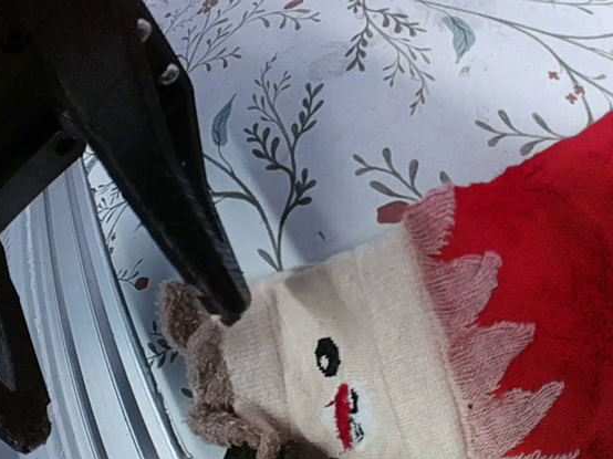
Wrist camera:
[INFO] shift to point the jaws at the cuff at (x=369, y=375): right 0.022 metres, up 0.032 metres
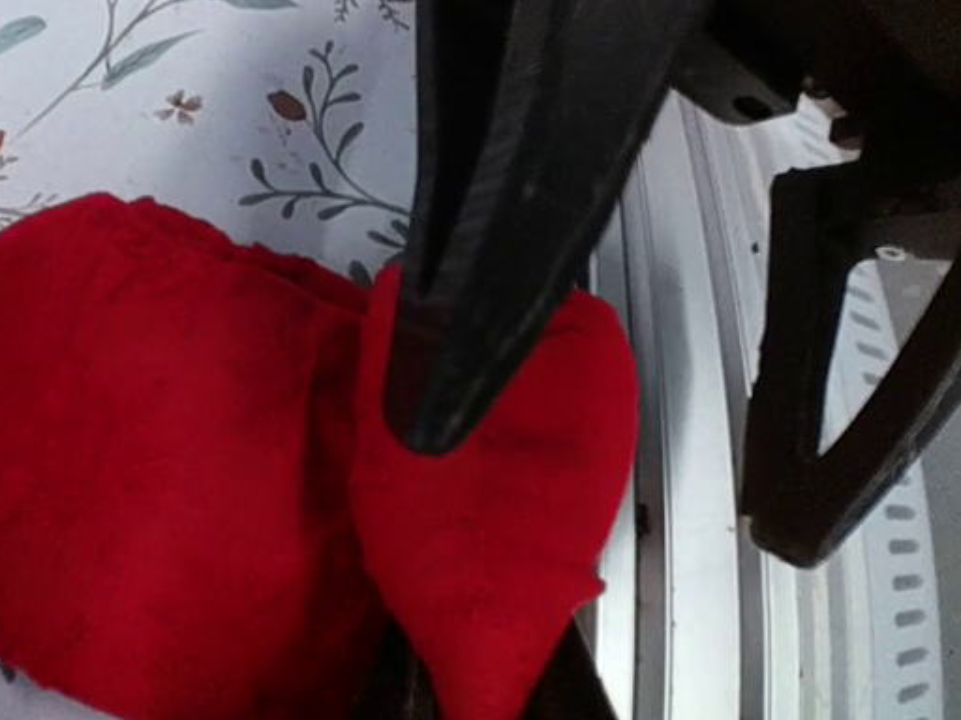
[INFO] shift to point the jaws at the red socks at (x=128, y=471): left 0.055 metres, up 0.024 metres
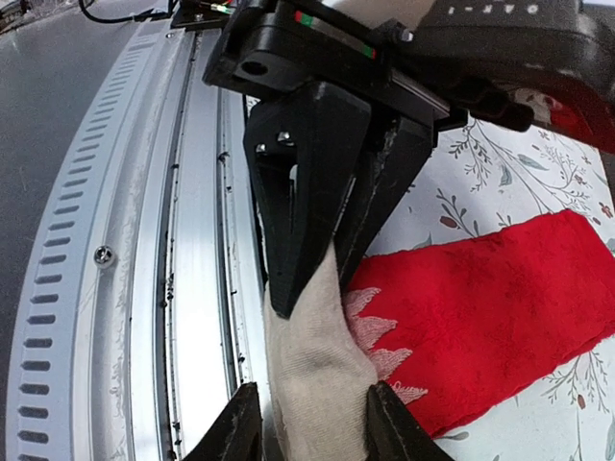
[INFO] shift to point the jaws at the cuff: right 0.001 metres, up 0.008 metres
